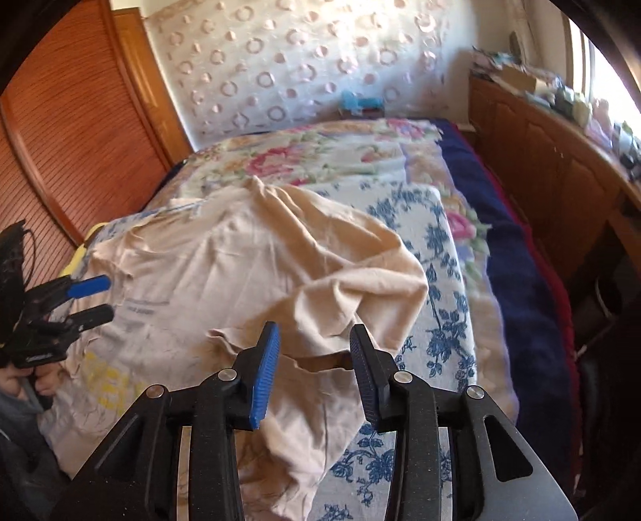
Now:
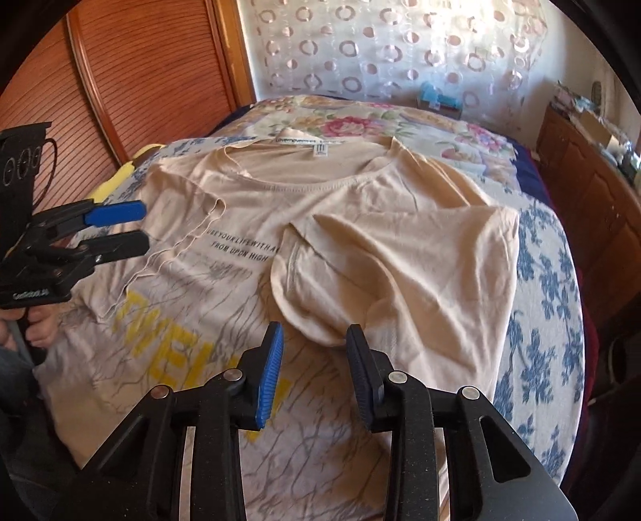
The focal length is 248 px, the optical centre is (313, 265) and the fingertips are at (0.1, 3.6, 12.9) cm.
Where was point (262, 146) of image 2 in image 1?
[158, 219]
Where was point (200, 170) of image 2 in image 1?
[120, 250]
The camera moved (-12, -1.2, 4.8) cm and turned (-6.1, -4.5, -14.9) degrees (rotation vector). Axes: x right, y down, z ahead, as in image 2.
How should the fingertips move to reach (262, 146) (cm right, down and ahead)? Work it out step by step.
In image 1: (158, 219)
Lens distortion: too large to triangulate
Estimated depth ≈ 28.7 cm
Right of the camera ≈ -6.6 cm
Down from the camera ≈ -15.3 cm
From the fingertips = (right, down, depth) − fingertips = (-6.6, -15.3, 28.7) − (0.1, 3.6, 12.9) = (-6.7, -18.9, 15.8) cm
If I closed now, would that point be between the fingertips? no
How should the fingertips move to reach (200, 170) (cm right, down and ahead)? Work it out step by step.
In image 1: (120, 250)
Lens distortion: too large to triangulate
Estimated depth ≈ 27.7 cm
Right of the camera ≈ -14.5 cm
Down from the camera ≈ -12.2 cm
From the fingertips = (right, down, depth) − fingertips = (-14.5, -12.2, 27.7) − (0.1, 3.6, 12.9) = (-14.6, -15.8, 14.8) cm
If I closed now, would that point be between the fingertips? no
